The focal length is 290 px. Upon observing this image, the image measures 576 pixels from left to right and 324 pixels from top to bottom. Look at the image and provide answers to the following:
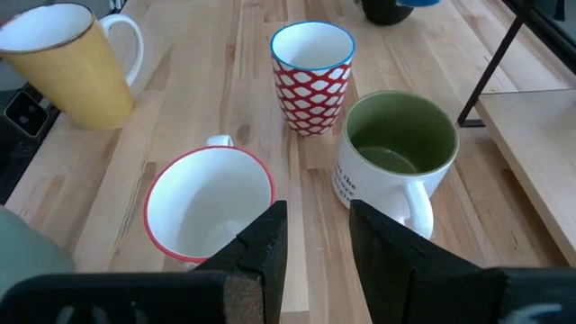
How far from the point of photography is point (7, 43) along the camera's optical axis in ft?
0.957

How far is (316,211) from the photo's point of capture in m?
0.297

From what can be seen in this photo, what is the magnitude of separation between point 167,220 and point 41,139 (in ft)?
0.920

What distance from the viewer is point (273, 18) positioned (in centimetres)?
52.2

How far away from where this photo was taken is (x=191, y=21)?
1.713 feet

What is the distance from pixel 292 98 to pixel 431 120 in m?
0.135

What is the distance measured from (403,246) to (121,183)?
33.0 cm

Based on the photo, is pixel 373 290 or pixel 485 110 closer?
pixel 373 290

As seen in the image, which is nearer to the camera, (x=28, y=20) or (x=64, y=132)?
(x=28, y=20)

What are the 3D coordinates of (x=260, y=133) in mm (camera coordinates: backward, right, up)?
(-360, -40, 37)

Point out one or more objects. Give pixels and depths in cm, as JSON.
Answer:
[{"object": "cream mug", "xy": [67, 67], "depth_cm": 29.0}, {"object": "red-patterned mug", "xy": [313, 76], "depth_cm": 27.0}, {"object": "olive-lined mug", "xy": [395, 148], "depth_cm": 32.1}, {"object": "red-rimmed white mug", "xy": [209, 202], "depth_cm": 25.2}]

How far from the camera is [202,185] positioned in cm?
23.2

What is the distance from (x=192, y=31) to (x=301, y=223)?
400mm

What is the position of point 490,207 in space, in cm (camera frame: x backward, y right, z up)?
(-29.7, 20.3, -4.5)

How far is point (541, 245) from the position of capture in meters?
0.273

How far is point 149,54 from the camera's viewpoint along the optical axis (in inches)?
18.19

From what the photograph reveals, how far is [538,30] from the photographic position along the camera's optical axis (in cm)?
47.8

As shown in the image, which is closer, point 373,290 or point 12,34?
point 373,290
